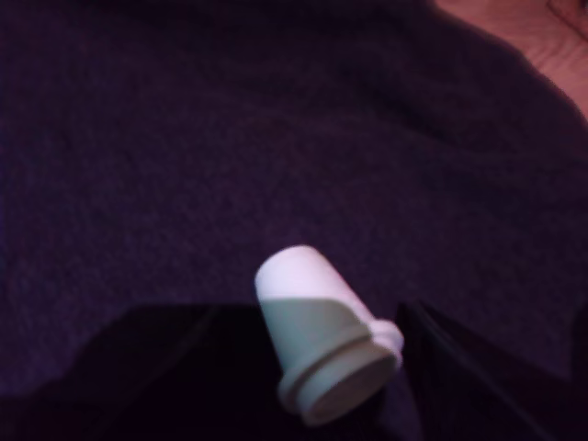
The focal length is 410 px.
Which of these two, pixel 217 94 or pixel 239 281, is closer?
pixel 239 281

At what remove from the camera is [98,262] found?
13.4cm

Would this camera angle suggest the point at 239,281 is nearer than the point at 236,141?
Yes

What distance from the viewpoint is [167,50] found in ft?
0.63

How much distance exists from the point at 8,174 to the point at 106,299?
6.2 cm

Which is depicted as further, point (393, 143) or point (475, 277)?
point (393, 143)

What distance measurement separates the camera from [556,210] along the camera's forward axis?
167mm

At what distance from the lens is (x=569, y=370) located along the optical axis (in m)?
0.14

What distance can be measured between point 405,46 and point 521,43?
13.4 centimetres

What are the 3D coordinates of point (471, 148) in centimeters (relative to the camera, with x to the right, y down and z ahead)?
(7.7, -3.3, 18.3)

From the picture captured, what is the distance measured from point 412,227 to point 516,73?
4.85 inches

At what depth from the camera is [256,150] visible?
0.17 metres

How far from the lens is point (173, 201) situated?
0.495 ft

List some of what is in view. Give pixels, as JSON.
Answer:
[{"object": "ribbed tapered capsule", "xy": [317, 340]}]

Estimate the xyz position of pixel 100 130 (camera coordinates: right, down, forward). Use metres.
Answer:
(-0.077, -0.037, 0.163)

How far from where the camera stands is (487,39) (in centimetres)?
22.7

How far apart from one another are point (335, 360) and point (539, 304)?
97 mm

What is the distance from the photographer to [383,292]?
5.65 inches
